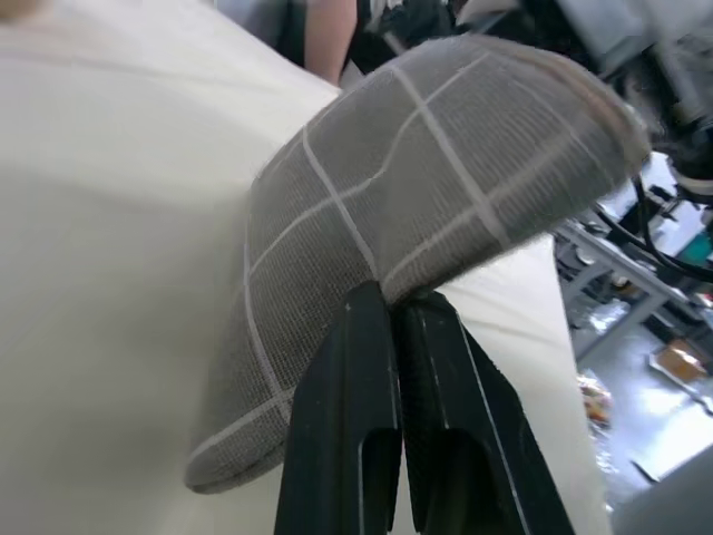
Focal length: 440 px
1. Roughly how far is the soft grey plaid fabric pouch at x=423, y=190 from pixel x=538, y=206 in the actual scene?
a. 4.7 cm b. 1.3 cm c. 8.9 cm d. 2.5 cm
d.
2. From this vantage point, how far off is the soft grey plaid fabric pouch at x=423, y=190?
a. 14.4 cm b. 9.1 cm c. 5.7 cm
b.
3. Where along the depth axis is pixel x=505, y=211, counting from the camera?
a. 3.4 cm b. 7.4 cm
b.
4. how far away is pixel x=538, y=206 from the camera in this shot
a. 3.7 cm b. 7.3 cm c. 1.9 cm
b.
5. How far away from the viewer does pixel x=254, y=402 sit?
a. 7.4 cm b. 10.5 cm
b.
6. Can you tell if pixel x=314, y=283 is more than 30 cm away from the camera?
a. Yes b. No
b.
